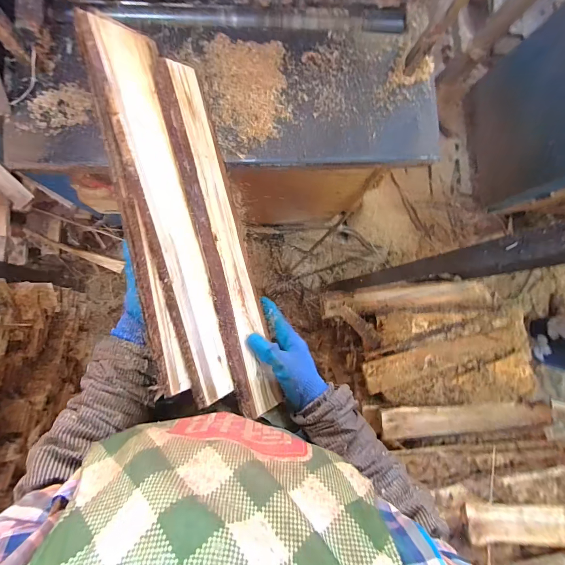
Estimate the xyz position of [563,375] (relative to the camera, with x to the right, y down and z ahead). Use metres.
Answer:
(1.372, 0.453, 1.566)

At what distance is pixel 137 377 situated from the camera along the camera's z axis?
39.5cm

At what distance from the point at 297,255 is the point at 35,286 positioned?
89.4cm

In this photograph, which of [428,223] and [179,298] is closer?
[179,298]

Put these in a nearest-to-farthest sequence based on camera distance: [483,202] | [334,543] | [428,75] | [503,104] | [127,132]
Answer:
[334,543]
[127,132]
[428,75]
[503,104]
[483,202]

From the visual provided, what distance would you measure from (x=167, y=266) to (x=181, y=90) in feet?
0.866

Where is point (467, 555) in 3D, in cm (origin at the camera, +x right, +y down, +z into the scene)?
(39.1, 57.6, 68.3)

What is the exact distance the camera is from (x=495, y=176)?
135.0cm

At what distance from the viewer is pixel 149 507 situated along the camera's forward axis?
0.658 ft

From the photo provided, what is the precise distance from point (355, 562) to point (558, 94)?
1.465 metres

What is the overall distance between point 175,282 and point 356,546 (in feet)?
1.021

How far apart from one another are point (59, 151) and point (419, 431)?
3.334ft

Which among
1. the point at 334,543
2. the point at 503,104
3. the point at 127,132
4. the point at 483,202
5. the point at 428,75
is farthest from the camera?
the point at 483,202

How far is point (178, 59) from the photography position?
482 mm

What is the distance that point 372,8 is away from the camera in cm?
54.0

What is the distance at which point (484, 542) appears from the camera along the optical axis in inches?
26.75

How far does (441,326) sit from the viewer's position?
0.959 m

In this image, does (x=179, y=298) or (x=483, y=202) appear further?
(x=483, y=202)

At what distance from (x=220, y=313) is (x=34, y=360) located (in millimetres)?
700

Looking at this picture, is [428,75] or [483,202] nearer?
[428,75]

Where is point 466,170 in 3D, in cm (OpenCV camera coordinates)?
(88.8, -54.1, 151.0)

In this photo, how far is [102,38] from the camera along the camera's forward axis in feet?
1.265

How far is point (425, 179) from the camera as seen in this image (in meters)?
1.482
